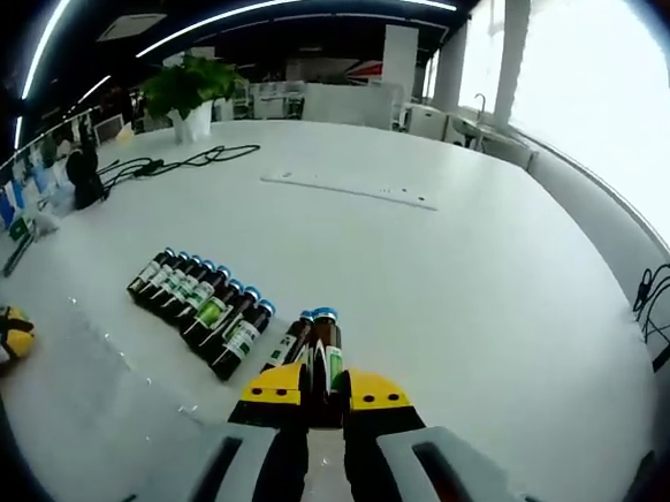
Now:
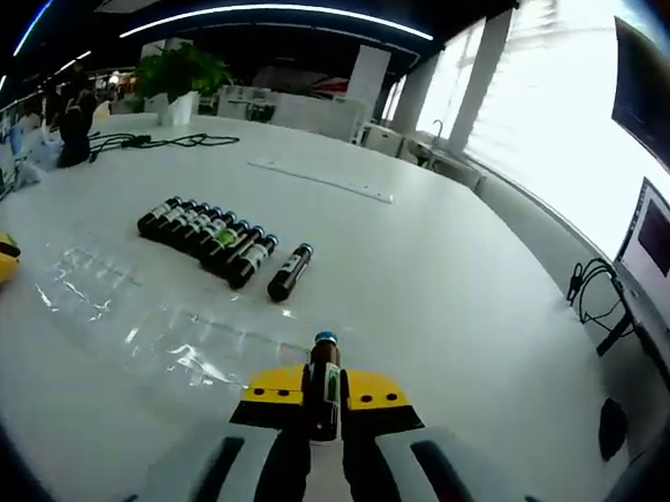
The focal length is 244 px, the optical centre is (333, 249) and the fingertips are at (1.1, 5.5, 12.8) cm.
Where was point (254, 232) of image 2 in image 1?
[245, 298]
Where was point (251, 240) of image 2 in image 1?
[239, 312]
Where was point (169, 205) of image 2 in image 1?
[158, 263]
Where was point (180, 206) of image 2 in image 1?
[167, 264]
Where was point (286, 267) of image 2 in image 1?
[282, 347]
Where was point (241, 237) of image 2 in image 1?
[226, 311]
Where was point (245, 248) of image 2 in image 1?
[230, 327]
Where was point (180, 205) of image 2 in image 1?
[168, 262]
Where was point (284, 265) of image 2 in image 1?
[282, 342]
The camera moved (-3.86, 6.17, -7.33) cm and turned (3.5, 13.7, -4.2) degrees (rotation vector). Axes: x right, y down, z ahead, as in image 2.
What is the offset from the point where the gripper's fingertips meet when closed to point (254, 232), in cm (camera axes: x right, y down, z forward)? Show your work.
Same point in image 1: (245, 298)
Lens distortion: small
Corrected for the turn = (245, 298) rotated by (-3.5, -13.7, 4.2) degrees = (165, 311)
Parallax in x = 165 - 254 = -89 px
Pixels from centre = 165 - 333 = -168 px
Depth = (focal length * move right - pixels from centre * move ahead) / parallax = (244 * (-3.86) - (-168) * (-7.33)) / (-89) = (-941.84 - 1231.44) / (-89) = -2173.28 / (-89) = 24.4 cm
Right of the camera: about -8.2 cm
Down from the camera: about -1.9 cm
Offset = (right, down, depth) - fingertips = (-8.2, -1.9, 24.4) - (1.1, 5.5, 12.8) = (-9.3, -7.4, 11.6) cm
If I closed now, would that point be between the fingertips? no
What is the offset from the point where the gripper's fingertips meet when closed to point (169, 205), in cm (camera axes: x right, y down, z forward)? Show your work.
Same point in image 1: (158, 263)
Lens distortion: too large to triangulate
Depth: about 23.3 cm
Right of the camera: about -19.0 cm
Down from the camera: about -5.2 cm
Offset = (right, down, depth) - fingertips = (-19.0, -5.2, 23.3) - (1.1, 5.5, 12.8) = (-20.1, -10.7, 10.5) cm
If I closed now, would that point be between the fingertips? no
